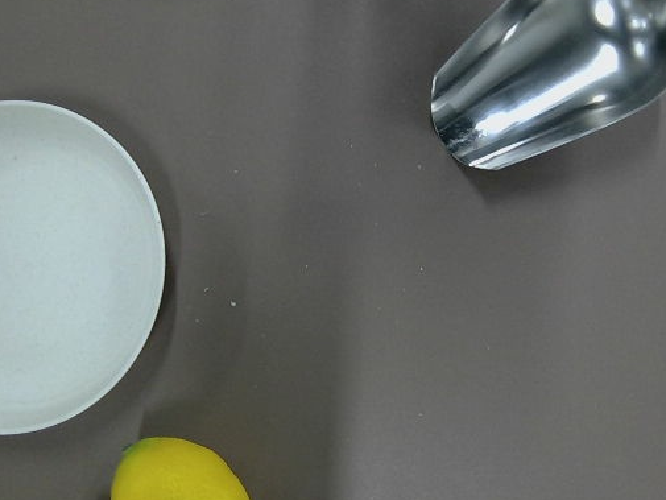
**depth from camera for the point at x=147, y=414
Use cm. Number only.**
38.3

**depth from camera for the point at x=319, y=275
Use cm. Number only.**
37.7

**depth from camera for the point at x=336, y=9
Use cm. Number only.**
38.8

